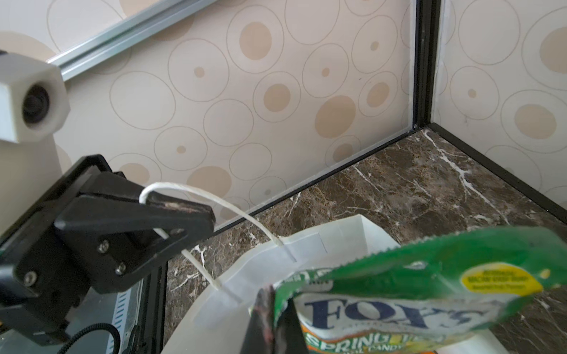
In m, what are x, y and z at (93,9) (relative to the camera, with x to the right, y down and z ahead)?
(-0.272, -0.224, 0.322)

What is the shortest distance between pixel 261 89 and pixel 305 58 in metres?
0.10

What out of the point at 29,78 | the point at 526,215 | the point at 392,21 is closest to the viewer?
the point at 29,78

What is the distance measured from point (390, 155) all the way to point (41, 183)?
1.933 ft

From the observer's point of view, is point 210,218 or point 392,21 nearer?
point 210,218

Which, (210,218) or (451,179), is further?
(451,179)

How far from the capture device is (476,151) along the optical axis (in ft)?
1.72

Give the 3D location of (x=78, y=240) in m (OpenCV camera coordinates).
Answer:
(-0.116, 0.033, 0.133)

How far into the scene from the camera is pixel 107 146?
1.456ft

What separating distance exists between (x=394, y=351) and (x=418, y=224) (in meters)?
0.40

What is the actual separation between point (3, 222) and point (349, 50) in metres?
0.52

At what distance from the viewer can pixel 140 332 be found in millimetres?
498

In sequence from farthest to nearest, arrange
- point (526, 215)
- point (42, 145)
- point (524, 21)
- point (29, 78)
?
point (526, 215), point (524, 21), point (42, 145), point (29, 78)

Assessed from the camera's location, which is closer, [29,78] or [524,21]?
[29,78]

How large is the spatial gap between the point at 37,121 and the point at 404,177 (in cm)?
56.2

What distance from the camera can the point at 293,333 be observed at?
71 mm

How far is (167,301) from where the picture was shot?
53.1 centimetres

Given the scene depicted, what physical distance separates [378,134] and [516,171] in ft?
0.90

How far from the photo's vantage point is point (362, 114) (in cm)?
59.1

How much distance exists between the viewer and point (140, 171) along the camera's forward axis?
1.638ft

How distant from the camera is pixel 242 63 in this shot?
0.43 m

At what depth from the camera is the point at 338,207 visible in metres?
0.54

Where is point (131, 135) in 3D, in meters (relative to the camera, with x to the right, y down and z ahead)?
(-0.291, -0.075, 0.446)
